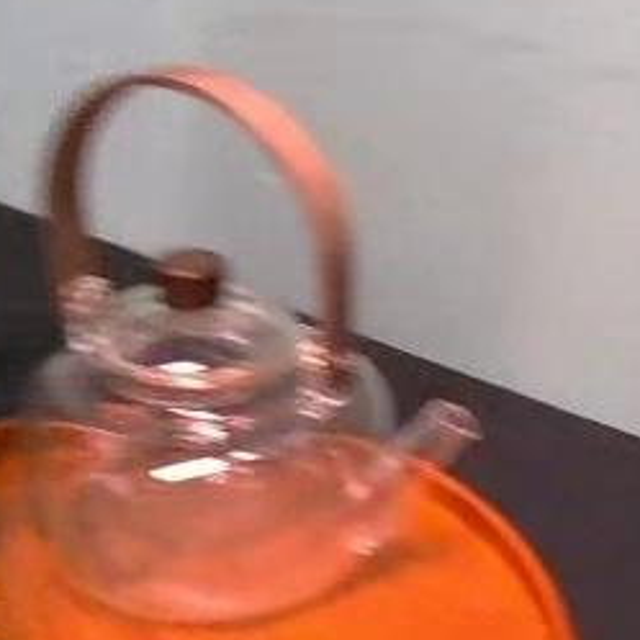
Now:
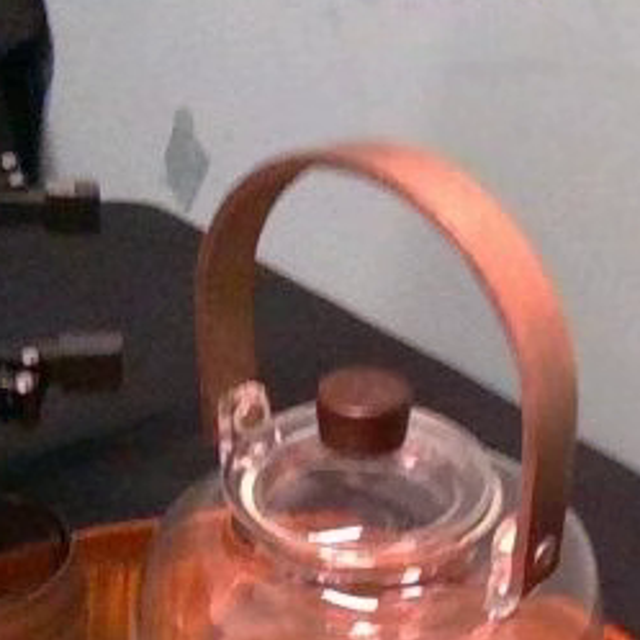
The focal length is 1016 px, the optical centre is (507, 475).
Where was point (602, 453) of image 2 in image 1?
[382, 346]
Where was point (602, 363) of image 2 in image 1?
[373, 270]
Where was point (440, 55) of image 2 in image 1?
[200, 17]
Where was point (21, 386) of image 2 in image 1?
out of view
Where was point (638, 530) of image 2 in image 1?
[417, 396]
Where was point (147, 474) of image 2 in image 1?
out of view
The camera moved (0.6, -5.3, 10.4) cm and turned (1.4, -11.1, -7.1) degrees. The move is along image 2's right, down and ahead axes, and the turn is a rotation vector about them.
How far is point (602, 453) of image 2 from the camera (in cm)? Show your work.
Match in image 1: (382, 346)
Lens distortion: small
With the camera's turn undone = (382, 346) rotated by (-1.4, 11.1, 7.1) degrees = (594, 369)
Shift in y = 369 - 453 = -84 px
Pixels from centre = 369 - 475 = -106 px
Depth = (focal length * move down - pixels from centre * move ahead) / shift = (1016 * (-5.3) - (-106) * 10.4) / (-84) = (-5384.8 - (-1102.4)) / (-84) = -4282.4 / (-84) = 51.0 cm
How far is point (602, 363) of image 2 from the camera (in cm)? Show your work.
Match in image 1: (373, 270)
Lens distortion: small
With the camera's turn undone = (373, 270) rotated by (-1.4, 11.1, 7.1) degrees = (595, 294)
Shift in y = 294 - 363 = -69 px
Pixels from centre = 294 - 475 = -181 px
Depth = (focal length * move down - pixels from centre * move ahead) / shift = (1016 * (-5.3) - (-181) * 10.4) / (-69) = (-5384.8 - (-1882.4)) / (-69) = -3502.4 / (-69) = 50.8 cm
